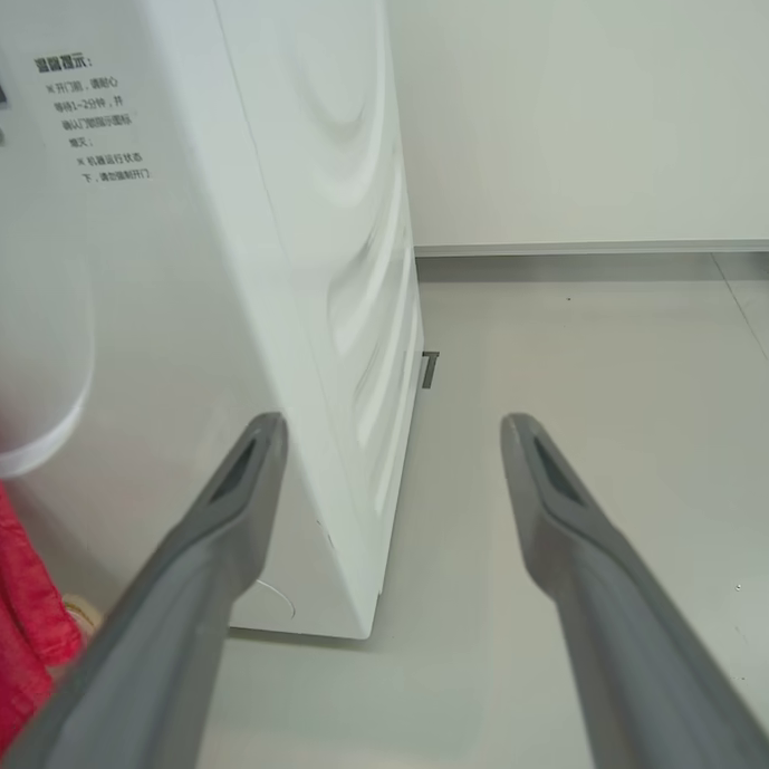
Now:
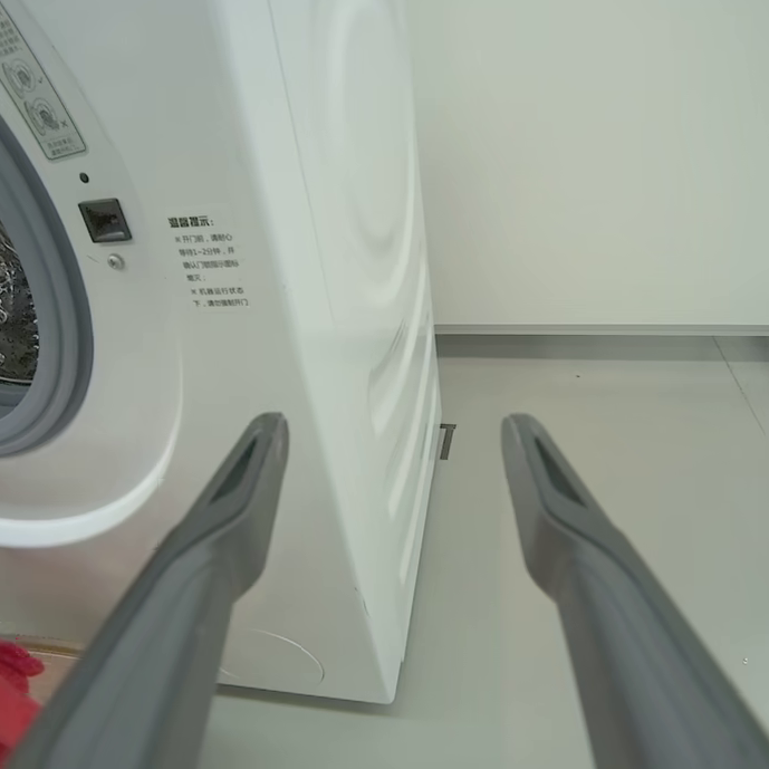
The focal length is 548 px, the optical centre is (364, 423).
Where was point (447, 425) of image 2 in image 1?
[429, 353]
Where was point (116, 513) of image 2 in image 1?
[46, 447]
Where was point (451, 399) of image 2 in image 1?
[433, 326]
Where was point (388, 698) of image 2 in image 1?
[364, 633]
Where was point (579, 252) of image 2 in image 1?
[572, 160]
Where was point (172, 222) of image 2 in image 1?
[40, 65]
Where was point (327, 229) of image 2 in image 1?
[259, 92]
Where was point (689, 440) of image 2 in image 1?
[684, 363]
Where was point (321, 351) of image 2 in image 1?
[256, 243]
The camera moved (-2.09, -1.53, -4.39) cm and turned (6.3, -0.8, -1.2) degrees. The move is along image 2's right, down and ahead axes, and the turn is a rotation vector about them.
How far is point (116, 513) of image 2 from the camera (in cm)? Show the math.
Match in image 1: (46, 447)
Lens distortion: small
Corrected for the turn = (46, 447) rotated by (-6.3, 0.8, 1.2) degrees = (52, 501)
Disparity in x = 52 − 116 = -64 px
Pixels from centre = 52 − 364 = -312 px
Depth = (focal length × move right − pixels from centre × move ahead) ÷ disparity = (548 × (-2.09) − (-312) × (-4.39)) ÷ (-64) = (-1145.32 − 1369.68) ÷ (-64) = -2515 ÷ (-64) = 39.3 cm
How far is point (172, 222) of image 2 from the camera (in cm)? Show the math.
Match in image 1: (40, 65)
Lens distortion: small
Corrected for the turn = (40, 65) rotated by (-6.3, 0.8, 1.2) degrees = (76, 142)
Disparity in x = 76 − 172 = -96 px
Pixels from centre = 76 − 364 = -288 px
Depth = (focal length × move right − pixels from centre × move ahead) ÷ disparity = (548 × (-2.09) − (-288) × (-4.39)) ÷ (-96) = (-1145.32 − 1264.32) ÷ (-96) = -2409.64 ÷ (-96) = 25.1 cm
